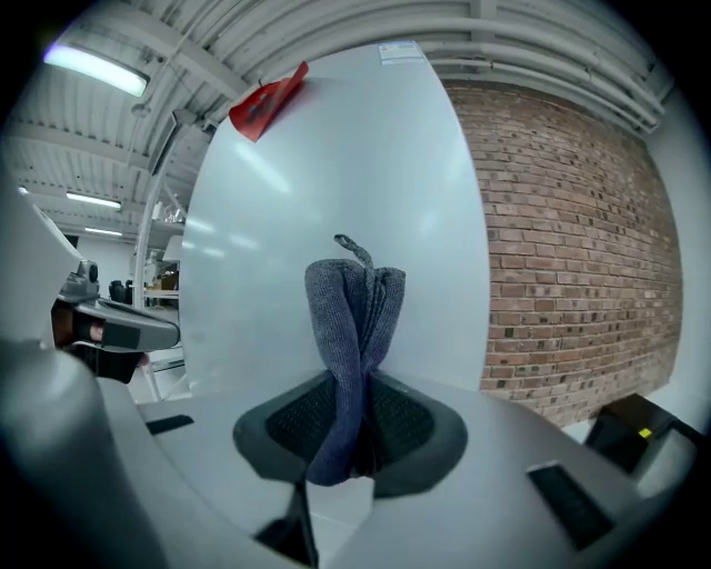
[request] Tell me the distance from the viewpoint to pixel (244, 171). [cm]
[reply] 19.2
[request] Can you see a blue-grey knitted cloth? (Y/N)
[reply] Y
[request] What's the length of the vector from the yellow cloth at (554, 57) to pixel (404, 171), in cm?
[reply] not in view
